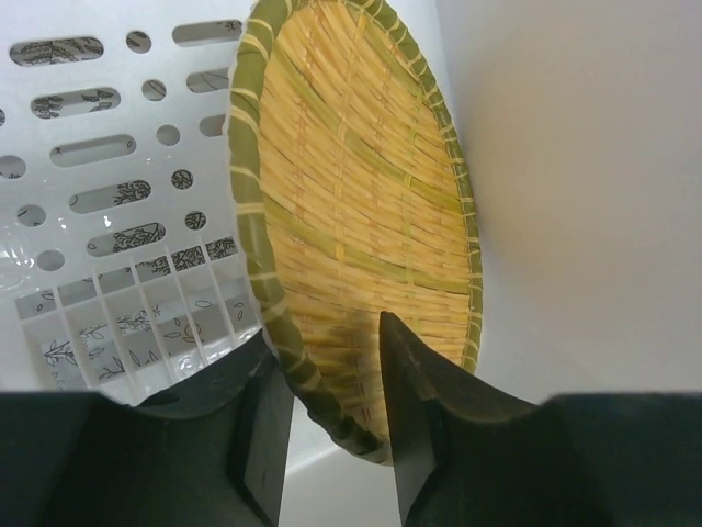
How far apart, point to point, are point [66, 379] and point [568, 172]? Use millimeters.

roughly 228 millimeters

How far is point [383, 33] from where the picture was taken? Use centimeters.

roughly 16.8 centimeters

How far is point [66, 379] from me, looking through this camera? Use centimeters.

roughly 17.3 centimeters

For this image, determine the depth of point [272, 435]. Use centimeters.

roughly 10.1 centimeters

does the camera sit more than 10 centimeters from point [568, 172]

yes

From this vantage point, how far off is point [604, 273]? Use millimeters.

roughly 185 millimeters

